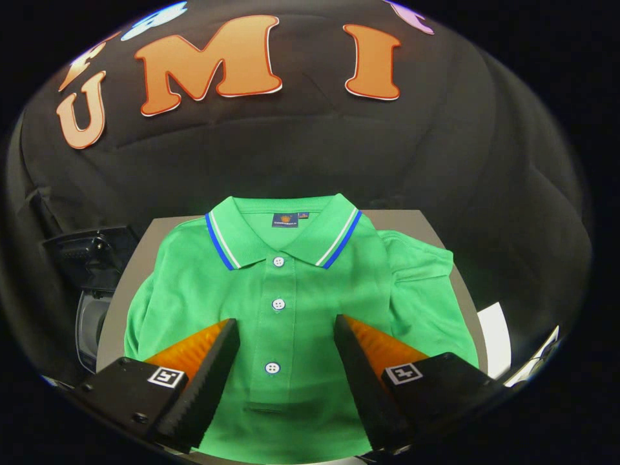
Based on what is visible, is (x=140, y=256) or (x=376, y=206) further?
(x=376, y=206)

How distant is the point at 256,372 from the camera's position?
0.105 meters

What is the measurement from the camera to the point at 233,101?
1.362ft

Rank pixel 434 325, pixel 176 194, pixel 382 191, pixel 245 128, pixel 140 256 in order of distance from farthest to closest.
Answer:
1. pixel 382 191
2. pixel 176 194
3. pixel 245 128
4. pixel 140 256
5. pixel 434 325

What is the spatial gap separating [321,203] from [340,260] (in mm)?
106

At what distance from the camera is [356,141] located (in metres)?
0.561

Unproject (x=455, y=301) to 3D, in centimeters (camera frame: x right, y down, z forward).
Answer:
(13.0, 6.6, 14.3)

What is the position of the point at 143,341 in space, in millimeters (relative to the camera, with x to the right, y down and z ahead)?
(-123, 94, 101)

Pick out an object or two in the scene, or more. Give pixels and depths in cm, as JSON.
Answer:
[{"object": "green polo shirt", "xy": [281, 303], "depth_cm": 14.6}]

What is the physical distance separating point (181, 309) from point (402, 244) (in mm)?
214

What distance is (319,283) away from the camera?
16.3 centimetres

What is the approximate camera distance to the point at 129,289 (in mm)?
164

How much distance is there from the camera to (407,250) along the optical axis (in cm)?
19.7

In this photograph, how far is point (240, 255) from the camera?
7.14 inches

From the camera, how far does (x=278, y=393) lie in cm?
9.4

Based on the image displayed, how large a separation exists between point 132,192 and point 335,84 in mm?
760

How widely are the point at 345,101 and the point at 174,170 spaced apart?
0.550 metres
